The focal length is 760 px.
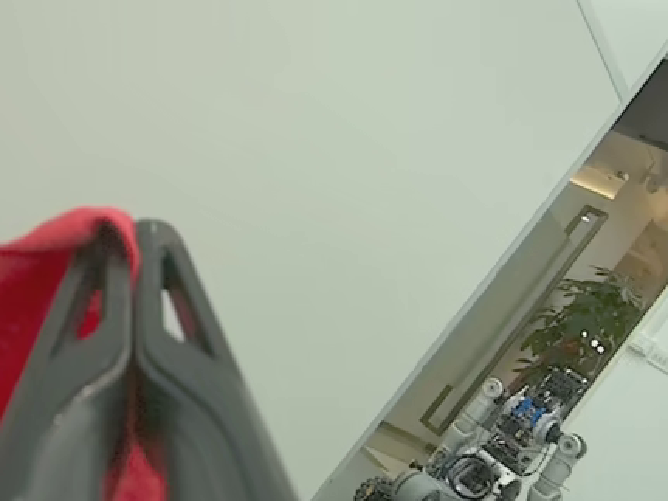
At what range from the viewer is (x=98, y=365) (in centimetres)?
7.6

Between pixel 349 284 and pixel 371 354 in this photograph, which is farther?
pixel 371 354

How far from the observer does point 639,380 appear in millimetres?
4306

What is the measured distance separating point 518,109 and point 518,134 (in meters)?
0.040

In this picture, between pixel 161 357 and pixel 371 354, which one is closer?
pixel 161 357

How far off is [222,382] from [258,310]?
2.807ft

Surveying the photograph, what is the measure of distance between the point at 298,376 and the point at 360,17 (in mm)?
482

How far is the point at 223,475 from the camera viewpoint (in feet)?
0.231

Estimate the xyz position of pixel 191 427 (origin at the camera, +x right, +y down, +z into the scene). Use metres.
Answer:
(-0.014, 0.017, 0.074)

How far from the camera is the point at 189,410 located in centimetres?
7.5

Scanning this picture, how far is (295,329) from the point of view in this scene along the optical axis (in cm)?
100.1

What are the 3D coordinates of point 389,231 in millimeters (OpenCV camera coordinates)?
(67, -25, 1042)

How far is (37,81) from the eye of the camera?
0.582 m

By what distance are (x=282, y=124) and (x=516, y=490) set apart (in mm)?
2882

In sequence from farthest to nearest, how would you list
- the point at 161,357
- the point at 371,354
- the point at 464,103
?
the point at 371,354 > the point at 464,103 > the point at 161,357

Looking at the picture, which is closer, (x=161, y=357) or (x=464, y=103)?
(x=161, y=357)

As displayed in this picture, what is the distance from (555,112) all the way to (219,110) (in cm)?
60.4

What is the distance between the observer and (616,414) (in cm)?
419.8

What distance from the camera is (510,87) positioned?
3.528ft

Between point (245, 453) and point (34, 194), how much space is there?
61.3cm

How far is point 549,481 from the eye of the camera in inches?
134.64

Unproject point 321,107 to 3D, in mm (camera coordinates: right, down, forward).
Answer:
(-13, -154, 842)

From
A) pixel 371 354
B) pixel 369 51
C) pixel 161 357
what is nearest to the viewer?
pixel 161 357
